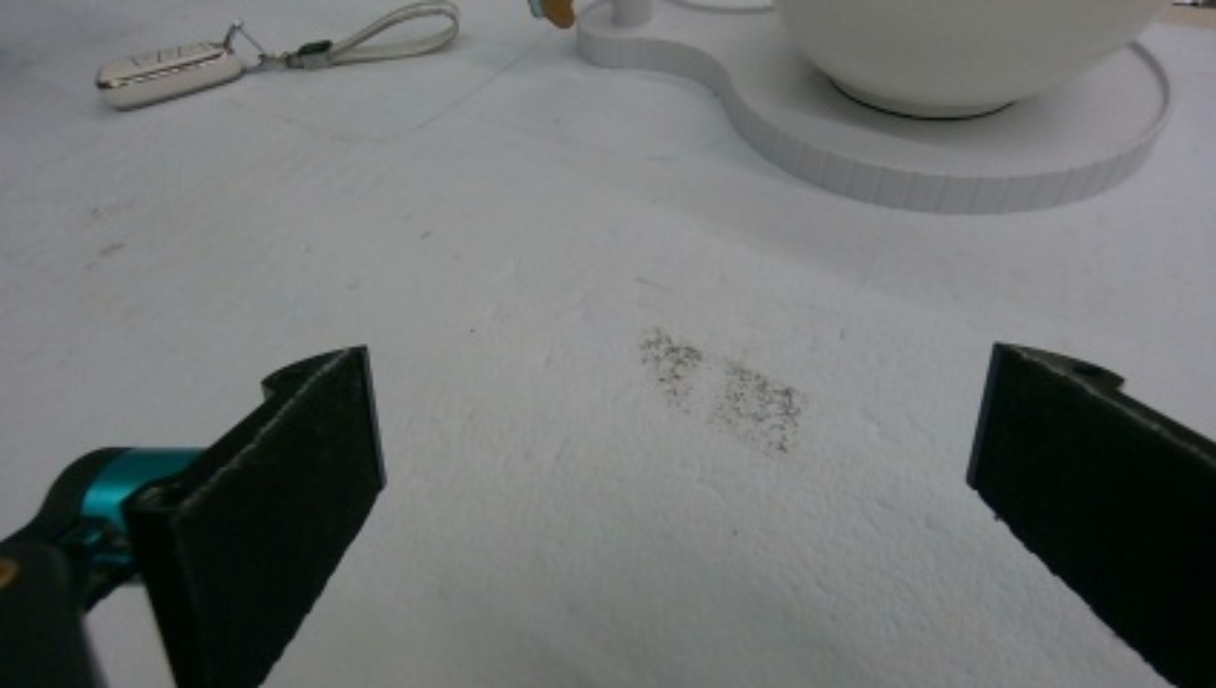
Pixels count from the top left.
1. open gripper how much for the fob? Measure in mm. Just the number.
26
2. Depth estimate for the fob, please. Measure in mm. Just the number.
318
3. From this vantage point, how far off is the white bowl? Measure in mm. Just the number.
196
